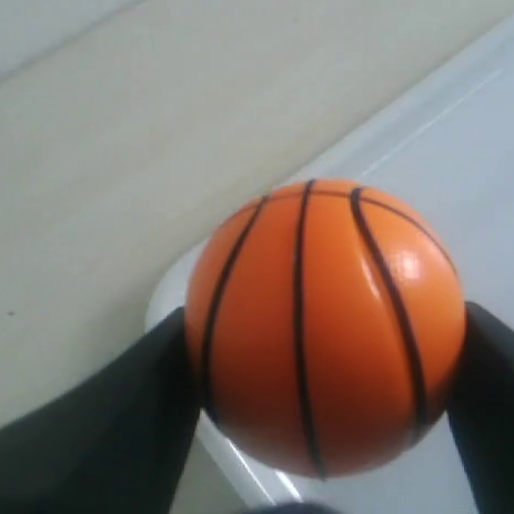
Q1. For my lab report, what is the width of the orange ball located at (324, 305) in cm? Digits only.
A1. 5.3

